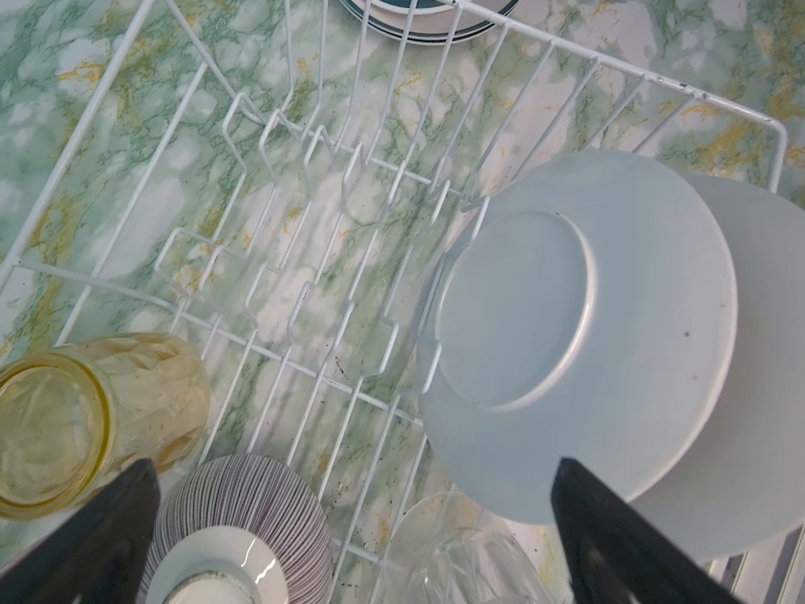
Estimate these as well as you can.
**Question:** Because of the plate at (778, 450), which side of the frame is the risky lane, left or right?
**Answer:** right

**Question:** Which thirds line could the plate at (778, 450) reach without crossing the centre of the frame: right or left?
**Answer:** right

